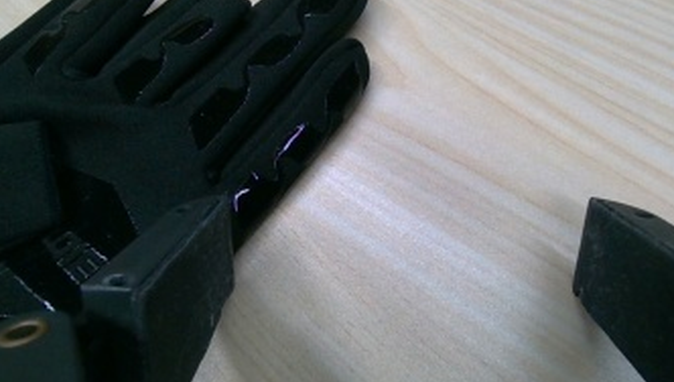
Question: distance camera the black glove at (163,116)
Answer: 0.115 m, roughly.

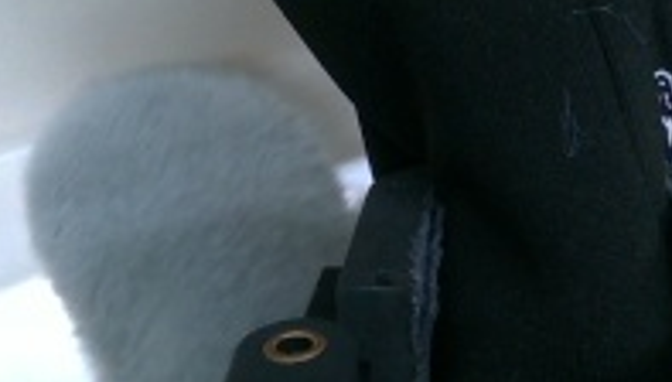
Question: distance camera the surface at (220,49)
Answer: 0.283 m, roughly.

